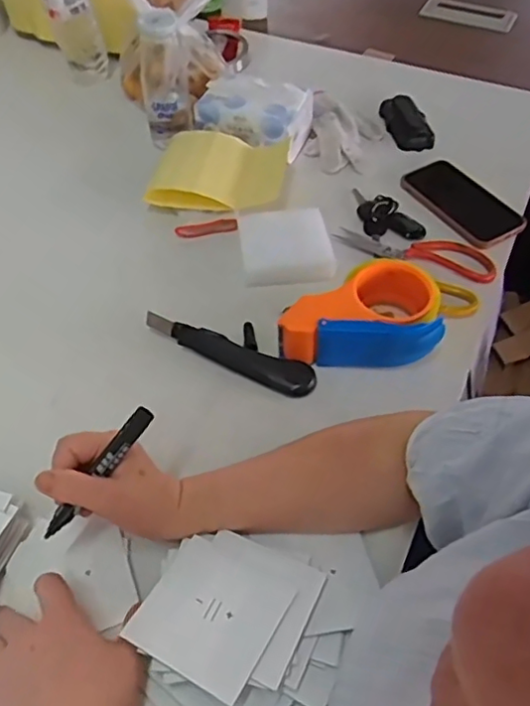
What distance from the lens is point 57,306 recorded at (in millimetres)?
666

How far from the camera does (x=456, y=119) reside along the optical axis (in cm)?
100.0

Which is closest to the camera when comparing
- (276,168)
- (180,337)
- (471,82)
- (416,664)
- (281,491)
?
(416,664)

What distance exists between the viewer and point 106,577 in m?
0.483

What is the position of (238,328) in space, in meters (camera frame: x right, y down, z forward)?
(-0.027, -0.025, 0.633)

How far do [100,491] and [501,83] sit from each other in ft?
2.879

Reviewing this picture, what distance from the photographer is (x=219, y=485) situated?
48.7cm

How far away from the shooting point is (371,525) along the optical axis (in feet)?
1.648

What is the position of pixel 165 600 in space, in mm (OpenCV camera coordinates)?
(-70, 174, 439)

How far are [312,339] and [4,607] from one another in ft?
1.110

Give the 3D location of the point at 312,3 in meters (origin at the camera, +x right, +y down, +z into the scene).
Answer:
(0.091, -0.672, 1.184)

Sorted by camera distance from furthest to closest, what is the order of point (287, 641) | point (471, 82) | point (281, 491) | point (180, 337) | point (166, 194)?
point (471, 82) → point (166, 194) → point (180, 337) → point (281, 491) → point (287, 641)

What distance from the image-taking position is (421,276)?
2.047 feet

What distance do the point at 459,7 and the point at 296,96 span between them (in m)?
0.564

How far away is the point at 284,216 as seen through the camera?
71.8cm

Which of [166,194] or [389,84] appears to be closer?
[166,194]

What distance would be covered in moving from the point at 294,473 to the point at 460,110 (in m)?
0.750

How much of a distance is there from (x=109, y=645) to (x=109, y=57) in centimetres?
85.0

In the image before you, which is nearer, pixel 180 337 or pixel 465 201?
pixel 180 337

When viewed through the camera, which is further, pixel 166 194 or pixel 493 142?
pixel 493 142

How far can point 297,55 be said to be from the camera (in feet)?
3.368

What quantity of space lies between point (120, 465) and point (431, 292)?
1.177 feet

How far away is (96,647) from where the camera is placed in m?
0.402
